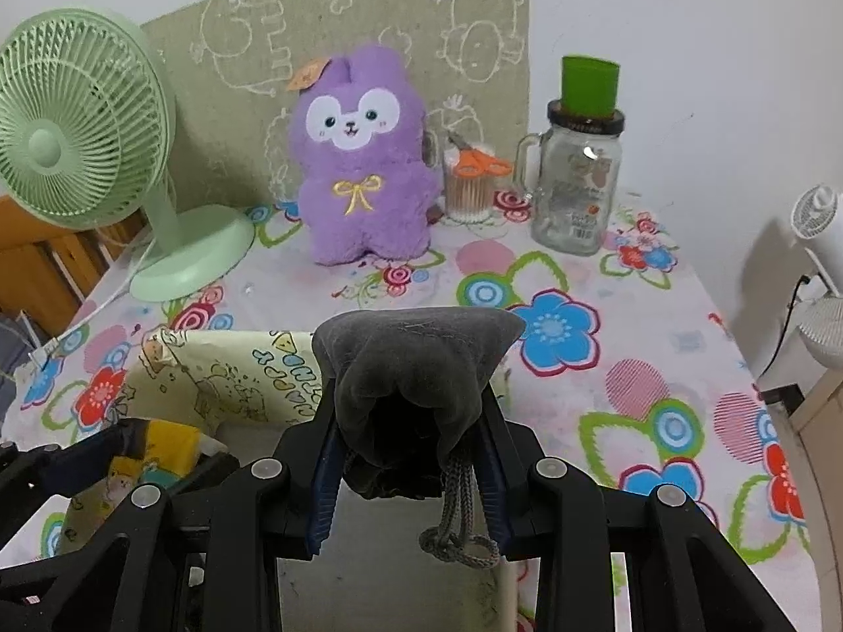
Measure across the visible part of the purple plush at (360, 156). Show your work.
Actual size ≈ 11.7 cm
Endpoints: (300, 165), (421, 147)
Size in pixels = sqrt((421 - 300)^2 + (165 - 147)^2) = 122 px
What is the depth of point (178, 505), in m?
0.066
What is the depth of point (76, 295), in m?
0.648
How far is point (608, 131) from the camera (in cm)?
29.1
